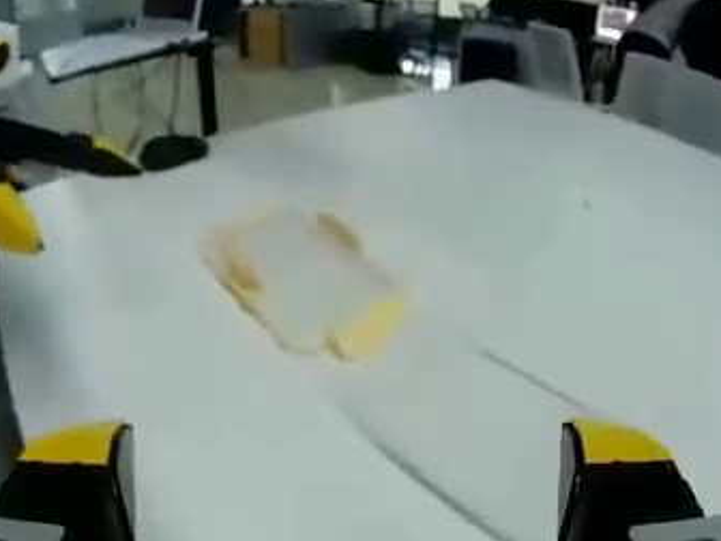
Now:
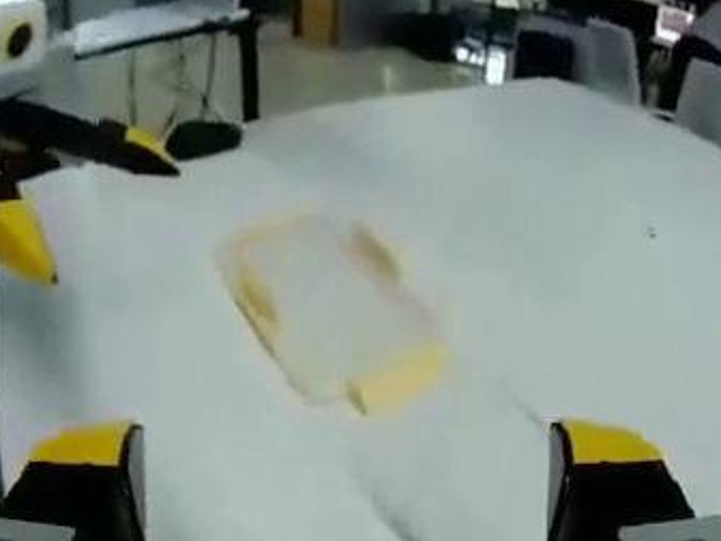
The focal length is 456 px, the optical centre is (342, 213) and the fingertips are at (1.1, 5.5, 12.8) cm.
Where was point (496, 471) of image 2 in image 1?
[470, 402]
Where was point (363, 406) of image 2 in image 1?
[343, 355]
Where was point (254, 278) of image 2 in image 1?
[237, 257]
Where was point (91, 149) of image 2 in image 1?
[63, 158]
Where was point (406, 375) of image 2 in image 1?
[378, 328]
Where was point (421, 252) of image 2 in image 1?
[383, 232]
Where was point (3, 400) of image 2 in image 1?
[18, 385]
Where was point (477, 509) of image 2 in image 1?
[457, 433]
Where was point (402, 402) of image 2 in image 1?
[378, 350]
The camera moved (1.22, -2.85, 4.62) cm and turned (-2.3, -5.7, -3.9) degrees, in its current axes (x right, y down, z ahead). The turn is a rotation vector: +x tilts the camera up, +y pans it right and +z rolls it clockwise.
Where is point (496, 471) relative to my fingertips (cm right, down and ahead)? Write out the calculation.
Match in image 1: (470, 402)
Lens distortion: too large to triangulate
Depth ~ 20.7 cm
Right of the camera ~ 8.3 cm
Down from the camera ~ 13.9 cm
From the fingertips = (right, down, depth) - fingertips = (8.3, 13.9, 20.7) - (1.1, 5.5, 12.8) = (7.2, 8.4, 7.9) cm
Between the fingers? no
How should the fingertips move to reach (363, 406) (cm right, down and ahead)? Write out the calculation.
Match in image 1: (343, 355)
Lens distortion: too large to triangulate
Depth ~ 24.7 cm
Right of the camera ~ 1.2 cm
Down from the camera ~ 11.2 cm
From the fingertips = (right, down, depth) - fingertips = (1.2, 11.2, 24.7) - (1.1, 5.5, 12.8) = (0.1, 5.7, 11.9) cm
Between the fingers? no
